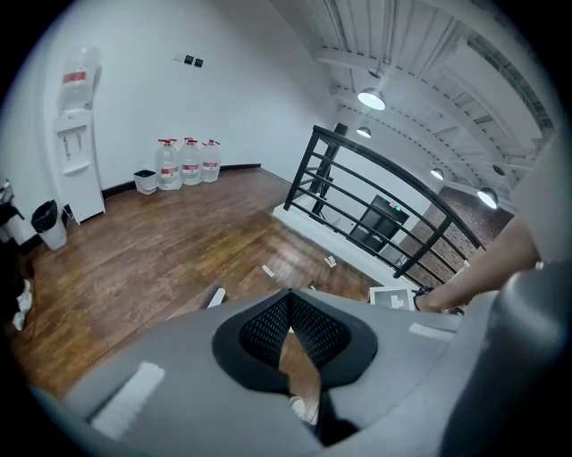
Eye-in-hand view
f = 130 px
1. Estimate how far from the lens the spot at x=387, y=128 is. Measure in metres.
3.771 metres
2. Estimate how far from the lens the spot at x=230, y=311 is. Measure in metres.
0.073 metres
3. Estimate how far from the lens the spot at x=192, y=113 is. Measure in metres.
1.056 metres
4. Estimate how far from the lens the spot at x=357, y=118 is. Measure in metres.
4.115 metres
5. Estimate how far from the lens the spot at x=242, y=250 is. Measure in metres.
0.975 metres
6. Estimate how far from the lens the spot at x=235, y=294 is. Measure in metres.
0.701 metres
